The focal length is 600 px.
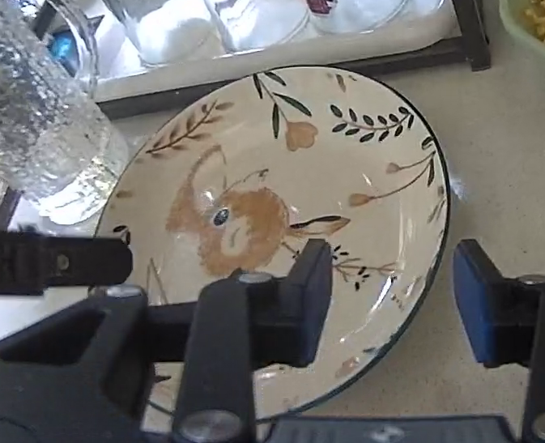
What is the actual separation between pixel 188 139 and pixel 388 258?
13.2cm

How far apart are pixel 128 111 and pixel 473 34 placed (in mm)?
224

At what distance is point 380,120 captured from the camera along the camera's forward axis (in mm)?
273

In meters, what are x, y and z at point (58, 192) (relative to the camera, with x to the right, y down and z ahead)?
(-0.127, -0.013, 0.338)

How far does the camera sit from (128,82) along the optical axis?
37.5cm

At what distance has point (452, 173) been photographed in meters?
0.262

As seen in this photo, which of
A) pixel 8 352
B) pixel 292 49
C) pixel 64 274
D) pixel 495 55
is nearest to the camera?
pixel 8 352

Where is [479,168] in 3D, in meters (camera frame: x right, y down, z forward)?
(0.092, -0.022, 0.256)

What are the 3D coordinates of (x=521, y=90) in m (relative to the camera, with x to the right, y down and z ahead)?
(0.120, -0.062, 0.265)

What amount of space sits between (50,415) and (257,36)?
0.307m

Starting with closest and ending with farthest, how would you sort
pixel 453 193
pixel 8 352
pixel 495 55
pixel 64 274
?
1. pixel 8 352
2. pixel 64 274
3. pixel 453 193
4. pixel 495 55

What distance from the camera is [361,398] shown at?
23.4 centimetres

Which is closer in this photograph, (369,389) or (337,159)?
(369,389)

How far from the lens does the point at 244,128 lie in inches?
12.49

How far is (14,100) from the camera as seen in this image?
0.949 ft

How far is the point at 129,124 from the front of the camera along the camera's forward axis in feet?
1.245

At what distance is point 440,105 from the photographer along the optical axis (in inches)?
11.10

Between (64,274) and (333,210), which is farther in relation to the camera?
(333,210)

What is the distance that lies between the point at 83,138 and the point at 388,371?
0.692 feet

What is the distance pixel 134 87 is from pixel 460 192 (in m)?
0.220

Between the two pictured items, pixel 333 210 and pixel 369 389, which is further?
pixel 333 210

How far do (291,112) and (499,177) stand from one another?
0.113m

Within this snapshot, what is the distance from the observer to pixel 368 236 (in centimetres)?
25.9
